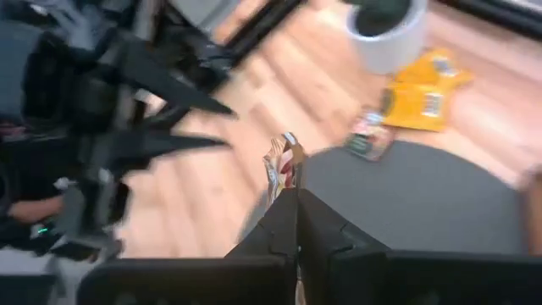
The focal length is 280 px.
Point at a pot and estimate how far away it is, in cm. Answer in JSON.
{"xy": [390, 50], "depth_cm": 35.6}
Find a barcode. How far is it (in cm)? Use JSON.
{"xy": [434, 98], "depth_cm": 34.0}
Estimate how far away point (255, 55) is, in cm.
57.4
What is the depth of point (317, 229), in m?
0.072
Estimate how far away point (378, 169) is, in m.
0.351
